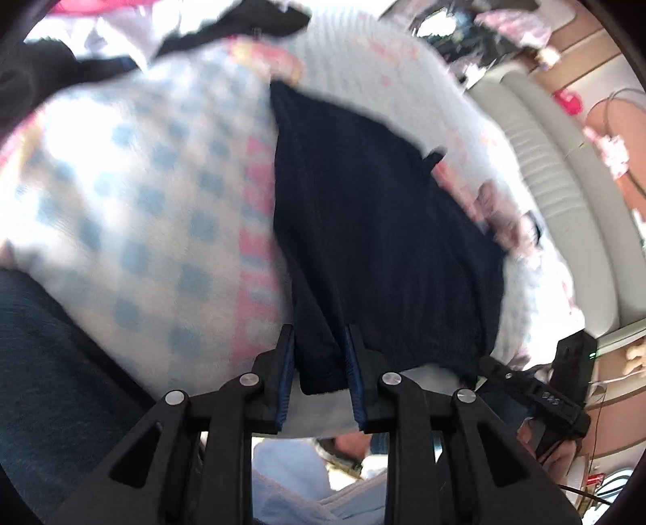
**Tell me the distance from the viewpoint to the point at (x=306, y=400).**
about 13.4 cm

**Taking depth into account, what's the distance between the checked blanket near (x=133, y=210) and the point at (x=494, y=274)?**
about 37.3 cm

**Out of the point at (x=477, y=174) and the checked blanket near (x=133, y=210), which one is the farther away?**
the point at (x=477, y=174)

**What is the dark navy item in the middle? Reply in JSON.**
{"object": "piece of clothing"}

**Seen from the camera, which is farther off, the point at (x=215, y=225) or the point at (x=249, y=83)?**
the point at (x=249, y=83)

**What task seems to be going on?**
Handling or folding clothes

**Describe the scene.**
A fisheye view looks past black gripper jaws at a dark piece of clothing spread on pale, patterned bedding. More fabric lies around it, and a padded grey seat or headboard is on the right. Part of a person in blue clothing and a hand holding a black device can be seen near the bottom.

